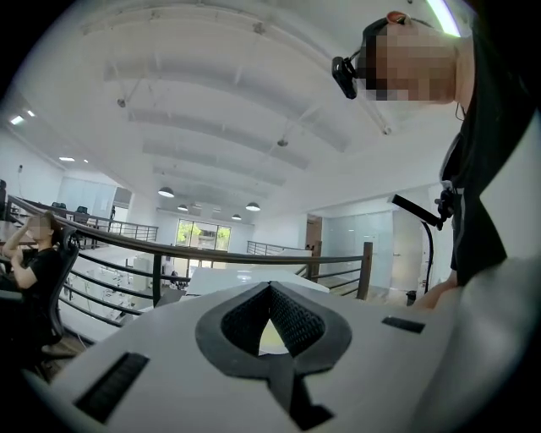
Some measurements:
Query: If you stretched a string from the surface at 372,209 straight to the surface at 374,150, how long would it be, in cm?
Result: around 211.4 cm
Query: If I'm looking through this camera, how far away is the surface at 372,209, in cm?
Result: around 355.4 cm
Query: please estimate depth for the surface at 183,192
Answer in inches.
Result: around 213.5 in
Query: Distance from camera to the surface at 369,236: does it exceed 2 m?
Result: yes
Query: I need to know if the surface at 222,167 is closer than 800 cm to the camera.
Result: yes
